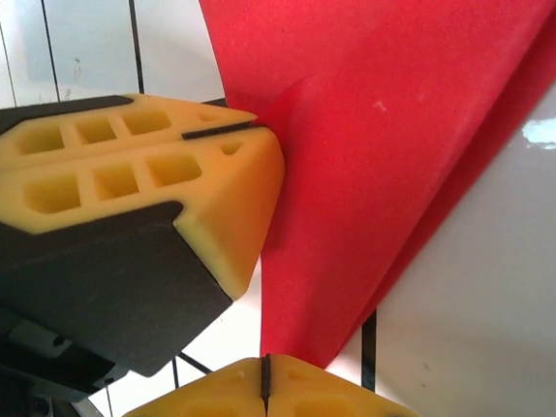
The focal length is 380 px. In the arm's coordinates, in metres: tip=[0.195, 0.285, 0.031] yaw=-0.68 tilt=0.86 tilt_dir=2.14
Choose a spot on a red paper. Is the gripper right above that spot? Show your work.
Red paper: at (392, 84)
Where the gripper would land: (313, 352)
Gap right in the picture ≈ 0.021 m
Gap up in the picture ≈ 0.066 m
Picture right, in the arm's axes = (cos(yaw), sin(yaw)) = (cos(-0.68), sin(-0.68)) = (0.778, -0.629)
Picture up, in the arm's axes = (-sin(yaw), cos(yaw)) = (0.629, 0.778)
Move = gap right * picture right + gap up * picture up = 0.021 * (0.778, -0.629) + 0.066 * (0.629, 0.778) = (0.058, 0.038) m
Target = tip + move = (0.195, 0.285) + (0.058, 0.038) = (0.253, 0.323) m
Distance to move = sqrt(0.058^2 + 0.038^2) = 0.069 m
Lined up (within 0.02 m)? 0.069 >= 0.02, so no
